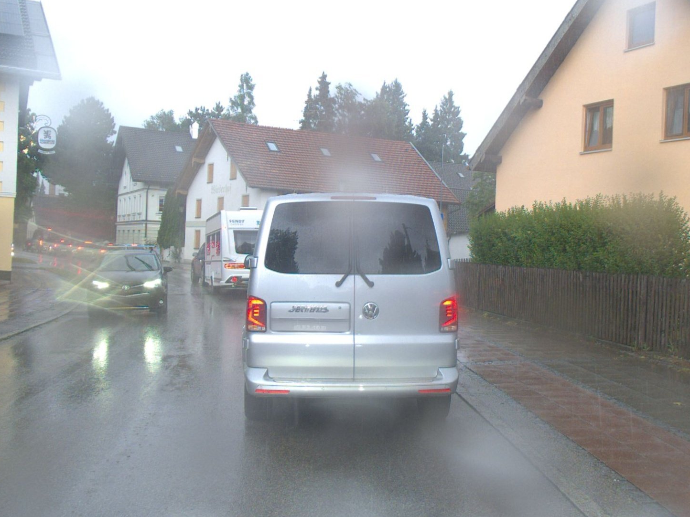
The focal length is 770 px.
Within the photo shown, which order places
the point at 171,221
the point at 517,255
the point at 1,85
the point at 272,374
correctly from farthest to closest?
the point at 171,221, the point at 1,85, the point at 517,255, the point at 272,374

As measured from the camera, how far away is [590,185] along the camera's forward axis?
19830 millimetres

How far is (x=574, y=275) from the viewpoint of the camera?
13019mm

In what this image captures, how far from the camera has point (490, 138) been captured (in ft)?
74.0

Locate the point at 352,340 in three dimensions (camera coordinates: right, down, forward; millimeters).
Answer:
(59, 631, 6215)

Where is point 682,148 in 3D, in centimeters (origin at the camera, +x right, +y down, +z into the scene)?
(757, -235, 1726)

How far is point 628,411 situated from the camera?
7.22m

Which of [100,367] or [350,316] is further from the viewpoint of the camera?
[100,367]

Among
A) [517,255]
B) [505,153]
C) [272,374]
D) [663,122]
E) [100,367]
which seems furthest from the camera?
[505,153]

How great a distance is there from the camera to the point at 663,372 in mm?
9166

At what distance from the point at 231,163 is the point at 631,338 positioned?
41242mm

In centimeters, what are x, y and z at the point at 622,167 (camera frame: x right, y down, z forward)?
(680, -211, 1885)

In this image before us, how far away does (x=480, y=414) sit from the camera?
626 cm

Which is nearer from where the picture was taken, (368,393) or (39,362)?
(368,393)

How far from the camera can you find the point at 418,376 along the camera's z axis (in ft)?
20.4

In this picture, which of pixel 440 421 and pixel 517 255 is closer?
pixel 440 421

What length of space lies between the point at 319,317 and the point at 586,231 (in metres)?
7.85

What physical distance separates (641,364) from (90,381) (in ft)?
23.8

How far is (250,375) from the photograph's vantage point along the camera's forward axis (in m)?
6.07

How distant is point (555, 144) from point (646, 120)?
10.3 ft

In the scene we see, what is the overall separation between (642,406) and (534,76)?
15.0 meters

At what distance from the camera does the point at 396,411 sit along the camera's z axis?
624 centimetres

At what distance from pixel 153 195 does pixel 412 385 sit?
6647cm
